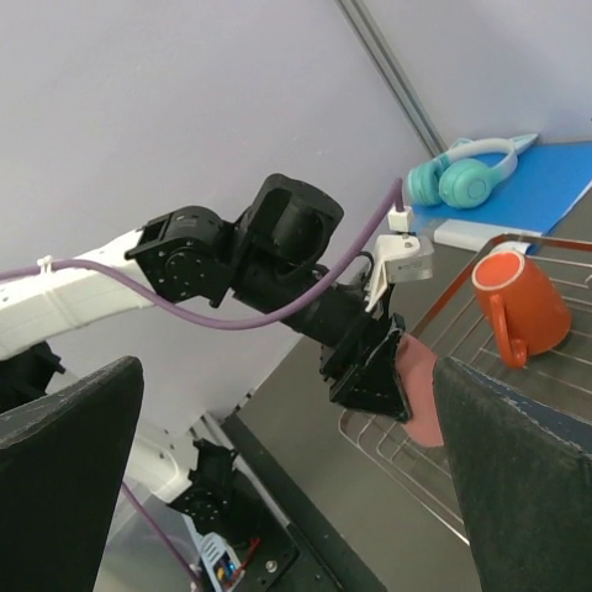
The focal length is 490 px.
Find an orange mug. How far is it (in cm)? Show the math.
Location: (528, 315)
Opposite edges: (495, 253), (543, 350)
Size in pixels = sqrt((543 - 495)**2 + (350 - 253)**2) = 108 px
Physical size ~ 11.9 cm
Distance = focal length * physical size / size in pixels = 490 * 11.9 / 108 = 54.0 cm
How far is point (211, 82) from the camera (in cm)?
81.0
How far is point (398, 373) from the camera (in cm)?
44.7
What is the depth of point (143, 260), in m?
0.395
